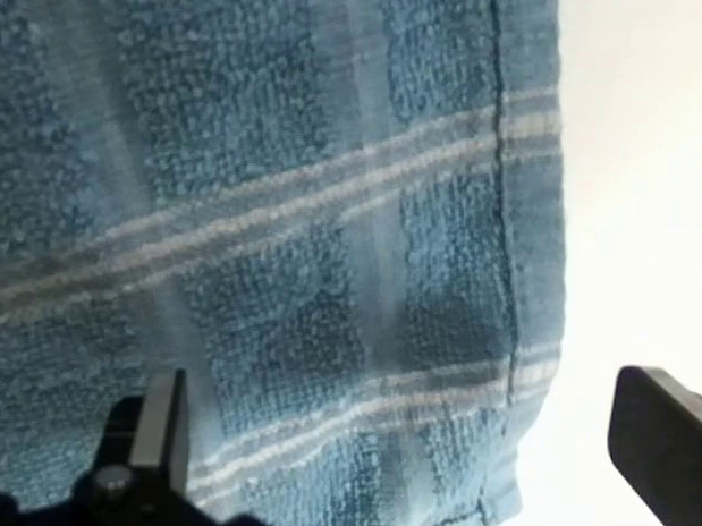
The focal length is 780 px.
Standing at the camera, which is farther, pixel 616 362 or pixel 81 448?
pixel 616 362

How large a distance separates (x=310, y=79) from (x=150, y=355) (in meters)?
0.06

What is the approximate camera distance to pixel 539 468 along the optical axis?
0.23 m

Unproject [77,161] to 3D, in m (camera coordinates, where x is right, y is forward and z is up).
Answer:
(-0.049, 0.133, 0.018)

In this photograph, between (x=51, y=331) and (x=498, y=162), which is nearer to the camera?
(x=51, y=331)

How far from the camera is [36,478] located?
153 millimetres

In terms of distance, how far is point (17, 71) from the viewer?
12.4cm

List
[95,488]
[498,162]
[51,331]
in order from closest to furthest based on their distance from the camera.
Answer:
1. [95,488]
2. [51,331]
3. [498,162]

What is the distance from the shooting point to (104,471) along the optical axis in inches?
4.34

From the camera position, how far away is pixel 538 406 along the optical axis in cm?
20.2

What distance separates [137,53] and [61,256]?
0.129ft

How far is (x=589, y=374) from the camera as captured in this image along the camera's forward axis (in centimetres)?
21.8

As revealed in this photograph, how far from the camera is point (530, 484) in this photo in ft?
0.74

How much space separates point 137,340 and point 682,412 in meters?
0.10

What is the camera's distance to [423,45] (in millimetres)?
158

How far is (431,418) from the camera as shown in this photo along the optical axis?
189 millimetres

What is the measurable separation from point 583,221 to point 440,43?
0.202 ft

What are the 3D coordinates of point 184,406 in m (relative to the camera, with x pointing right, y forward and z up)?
(-0.032, 0.146, -0.028)

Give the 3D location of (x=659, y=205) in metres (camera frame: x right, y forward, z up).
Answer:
(0.074, 0.204, 0.014)

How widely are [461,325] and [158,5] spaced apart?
0.10 m

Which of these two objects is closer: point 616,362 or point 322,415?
point 322,415

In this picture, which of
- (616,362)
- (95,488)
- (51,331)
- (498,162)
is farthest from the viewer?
(616,362)
